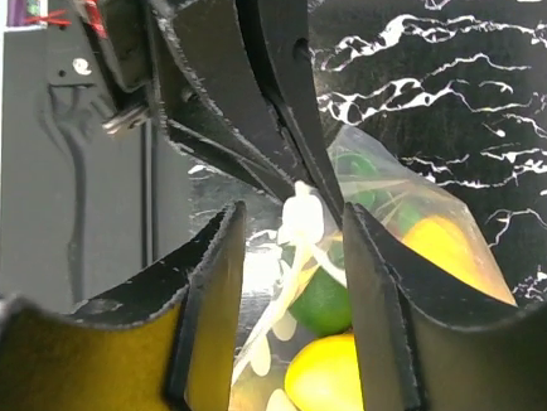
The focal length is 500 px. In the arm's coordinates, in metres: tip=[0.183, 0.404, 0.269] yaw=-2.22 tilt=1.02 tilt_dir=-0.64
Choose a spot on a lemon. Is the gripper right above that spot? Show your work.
Lemon: pixel (323, 378)
Where the gripper would land: (294, 213)
Error right in the picture ≈ 0.014 m
Error up in the picture ≈ -0.089 m
Picture right, in the arm's axes = (cos(yaw), sin(yaw)) = (cos(-2.22), sin(-2.22)) = (-0.605, -0.797)
Picture up, in the arm's axes = (-sin(yaw), cos(yaw)) = (0.797, -0.605)
Move = error right × picture right + error up × picture up = 0.014 × (-0.605, -0.797) + (-0.089) × (0.797, -0.605) = (-0.079, 0.043) m
Goal = tip + move = (0.183, 0.404) + (-0.079, 0.043) = (0.104, 0.447) m
Distance to move = √((-0.079)² + 0.043²) = 0.090 m
Lined up (within 0.02 m)? 0.090 ≥ 0.02, so no
